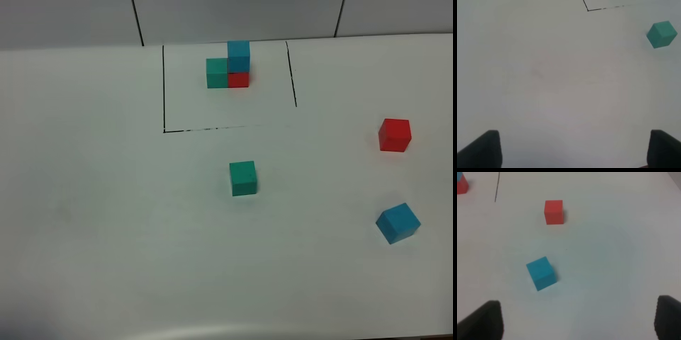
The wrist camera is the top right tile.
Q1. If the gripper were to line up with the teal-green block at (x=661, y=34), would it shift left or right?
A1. right

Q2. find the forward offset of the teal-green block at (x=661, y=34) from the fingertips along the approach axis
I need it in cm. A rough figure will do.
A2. 35 cm

